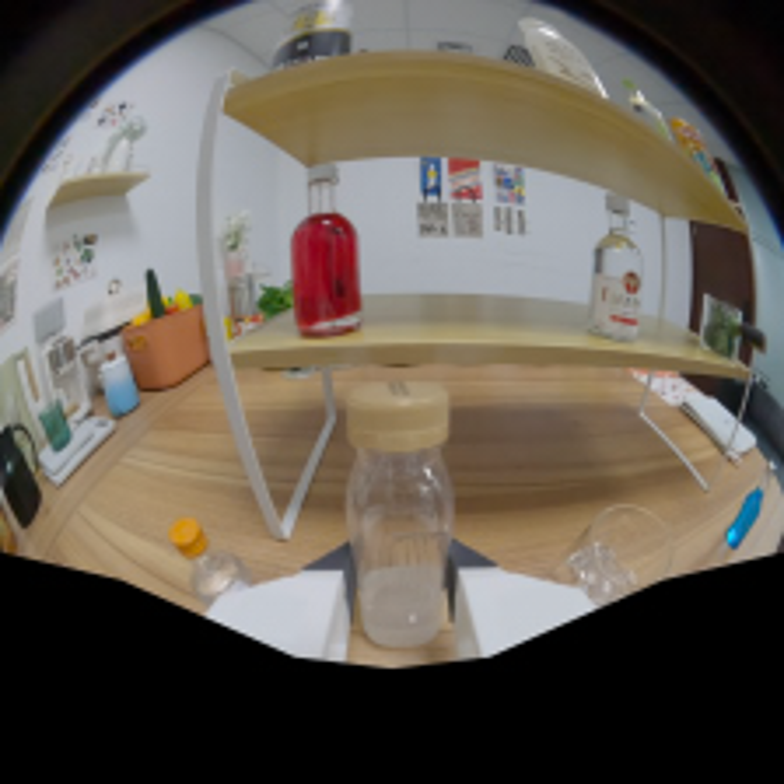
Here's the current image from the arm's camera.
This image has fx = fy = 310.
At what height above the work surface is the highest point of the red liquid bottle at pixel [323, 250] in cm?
roughly 25.1 centimetres
